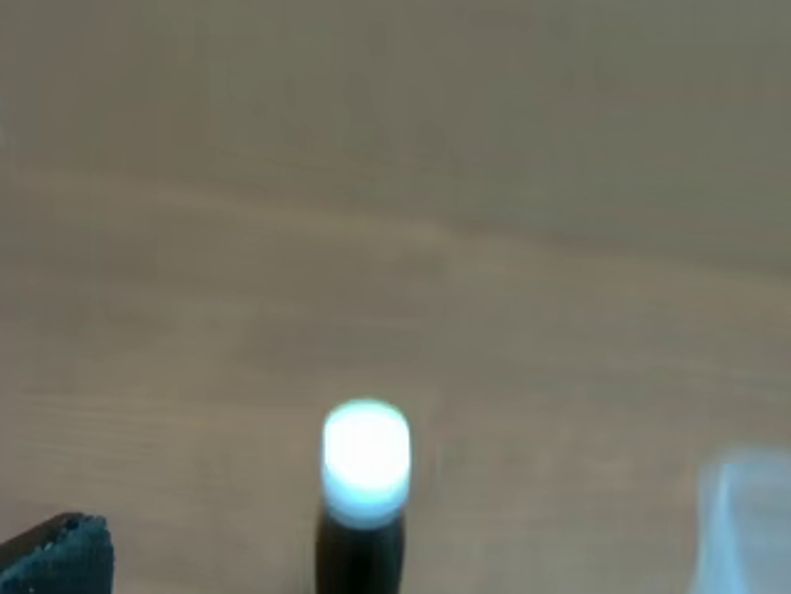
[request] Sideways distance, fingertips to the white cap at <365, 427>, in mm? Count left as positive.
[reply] 43
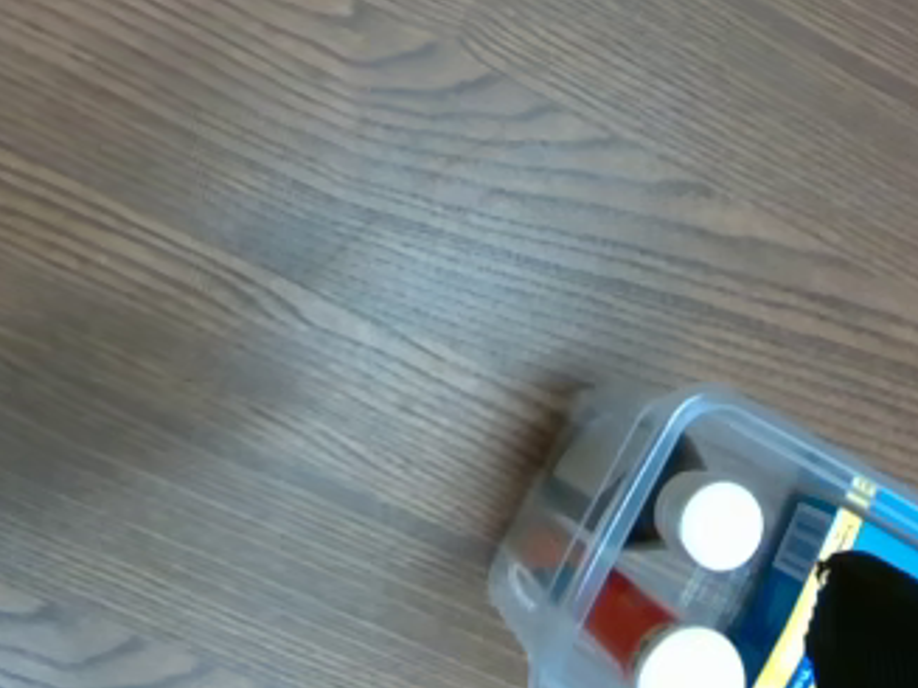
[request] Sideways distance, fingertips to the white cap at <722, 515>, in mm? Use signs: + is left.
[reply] -115
